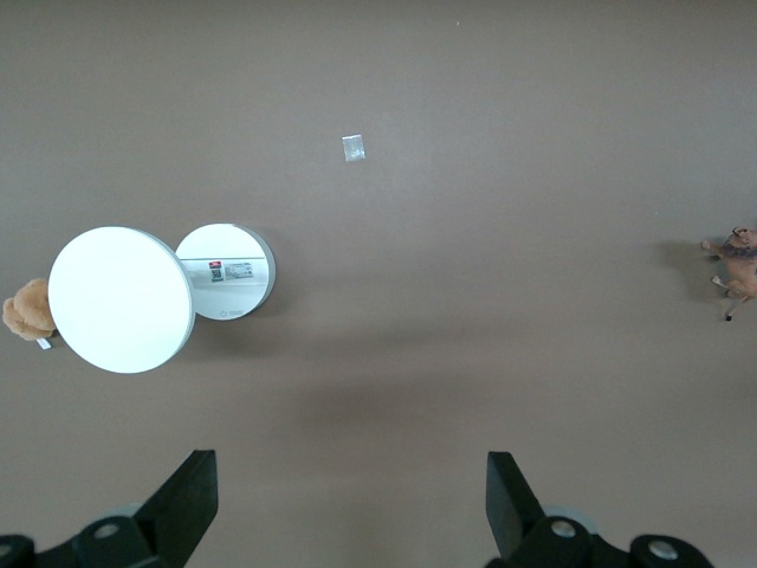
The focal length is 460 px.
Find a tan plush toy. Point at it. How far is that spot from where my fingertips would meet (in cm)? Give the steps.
Where the fingertips would meet: pixel (353, 462), depth ≈ 16.4 cm
Tan plush toy: pixel (27, 316), depth ≈ 55.0 cm
Forward = object depth - fingertip depth = 55.0 - 16.4 = 38.6 cm
Right of the fingertips ≈ -41.9 cm
Down from the fingertips ≈ -2.9 cm
Total distance = √(forward² + right² + down²) = √(38.6² + (-41.9)² + (-2.9)²) = 57.0 cm
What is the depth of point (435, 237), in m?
0.58
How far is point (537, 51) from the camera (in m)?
0.56
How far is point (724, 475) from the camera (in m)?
0.63
